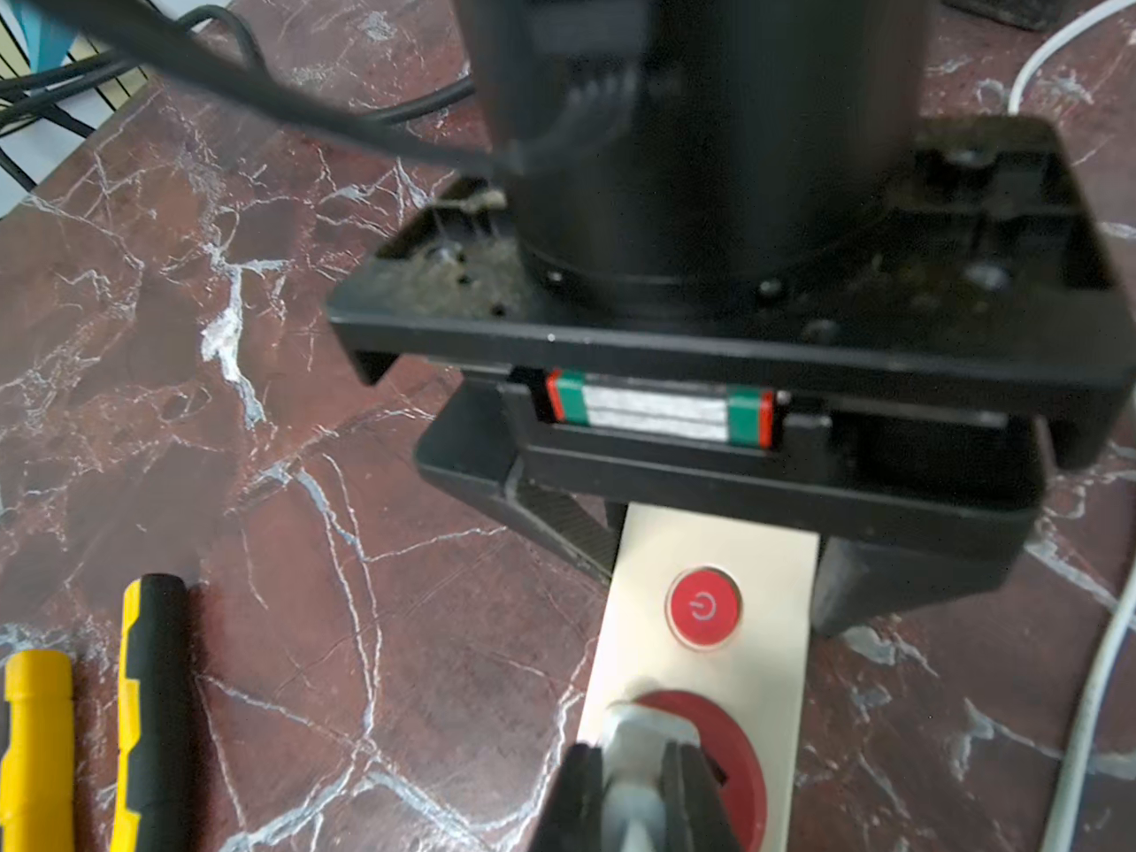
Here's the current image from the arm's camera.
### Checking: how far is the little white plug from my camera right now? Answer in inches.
~4 in

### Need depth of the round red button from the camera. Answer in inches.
~5 in

